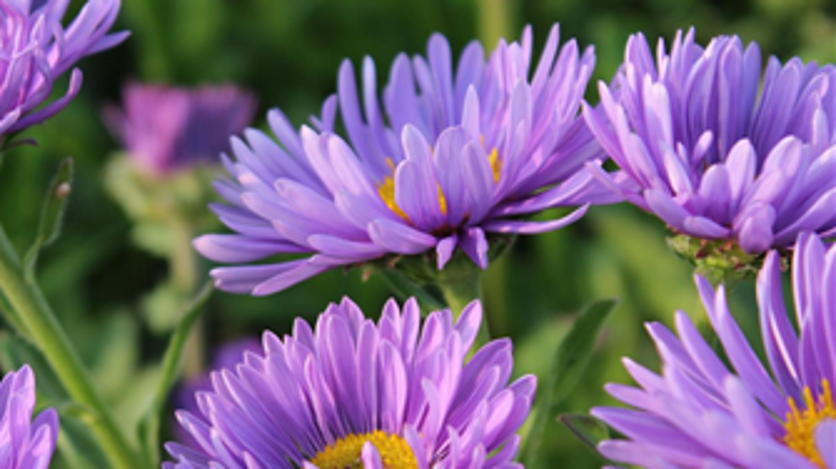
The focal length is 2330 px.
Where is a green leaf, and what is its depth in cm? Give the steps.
Position in the image: (170, 375)
Edge pixels: (143, 450), (208, 283)
Apparent size = √((208 - 143)² + (450 - 283)²) = 179 px
Real size ≈ 1.9 cm
Distance from the camera = focal length · real size / apparent size = 2330 · 1.9 / 179 = 24.7 cm
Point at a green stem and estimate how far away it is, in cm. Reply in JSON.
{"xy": [98, 415], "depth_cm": 24.5}
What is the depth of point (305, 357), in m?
0.208
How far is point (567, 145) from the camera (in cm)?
21.5
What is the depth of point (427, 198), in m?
0.210
